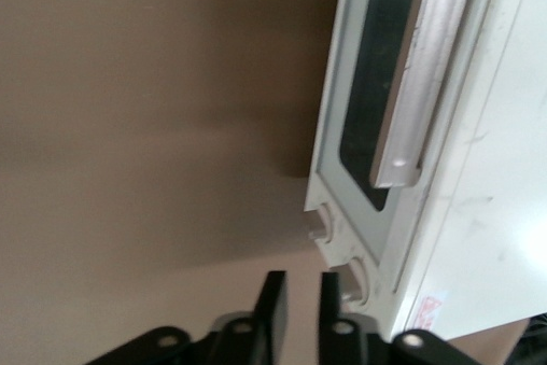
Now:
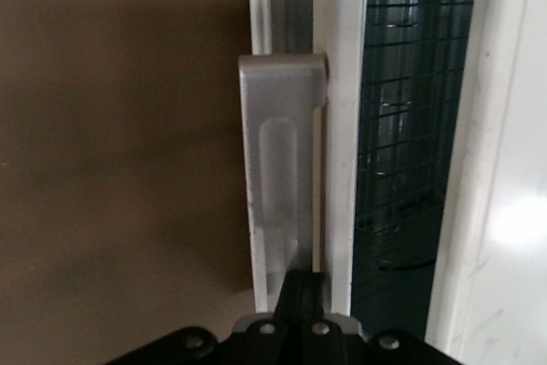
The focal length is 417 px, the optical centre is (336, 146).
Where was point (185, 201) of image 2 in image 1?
[264, 82]
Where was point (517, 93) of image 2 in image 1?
out of view
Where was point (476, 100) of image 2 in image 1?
out of view
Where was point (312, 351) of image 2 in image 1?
on the gripper
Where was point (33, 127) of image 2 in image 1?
out of view
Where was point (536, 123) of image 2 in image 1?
out of view
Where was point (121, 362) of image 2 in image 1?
on the gripper
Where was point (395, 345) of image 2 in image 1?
on the gripper
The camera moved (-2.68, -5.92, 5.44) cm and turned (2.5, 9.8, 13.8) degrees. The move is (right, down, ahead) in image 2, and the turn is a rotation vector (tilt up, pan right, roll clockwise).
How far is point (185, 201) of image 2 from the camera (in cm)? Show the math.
Same point in image 1: (264, 82)
Lens distortion: small
Corrected for the turn = (264, 82) rotated by (-2.5, -9.8, -13.8) degrees = (177, 126)
Disparity in y = 126 − 201 = -75 px
Pixels from centre = 126 − 146 = -20 px
Depth = (focal length × move down − pixels from centre × move ahead) ÷ disparity = (417 × (-5.92) − (-20) × 5.44) ÷ (-75) = (-2468.64 − (-108.8)) ÷ (-75) = -2359.84 ÷ (-75) = 31.5 cm
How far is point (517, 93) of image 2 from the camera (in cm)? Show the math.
Same point in image 1: out of view, so can't triangulate
Depth ≈ 15.0 cm
